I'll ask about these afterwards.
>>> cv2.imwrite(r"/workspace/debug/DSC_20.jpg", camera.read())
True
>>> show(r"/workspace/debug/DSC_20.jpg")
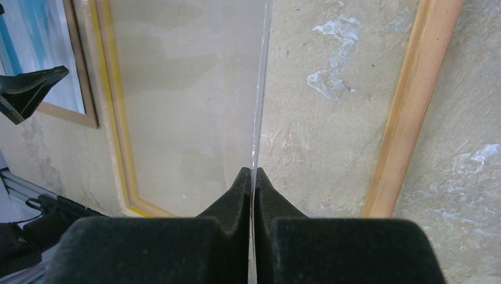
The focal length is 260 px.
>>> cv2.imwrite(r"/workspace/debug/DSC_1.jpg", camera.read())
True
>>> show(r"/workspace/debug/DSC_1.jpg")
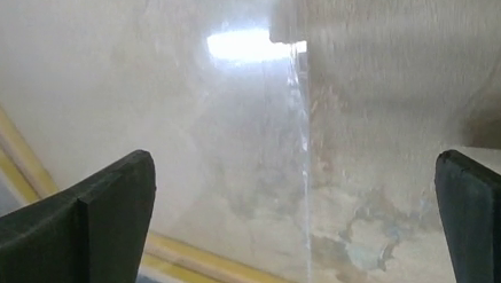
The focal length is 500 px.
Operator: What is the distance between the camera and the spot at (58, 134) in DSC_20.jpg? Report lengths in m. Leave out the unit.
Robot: 0.435
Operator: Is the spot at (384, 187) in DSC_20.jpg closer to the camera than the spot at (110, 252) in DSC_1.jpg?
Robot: nope
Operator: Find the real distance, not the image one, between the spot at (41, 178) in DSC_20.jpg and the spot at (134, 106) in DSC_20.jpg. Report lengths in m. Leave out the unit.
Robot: 0.398
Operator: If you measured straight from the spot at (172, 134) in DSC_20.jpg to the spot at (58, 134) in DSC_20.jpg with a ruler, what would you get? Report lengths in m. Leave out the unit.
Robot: 0.277
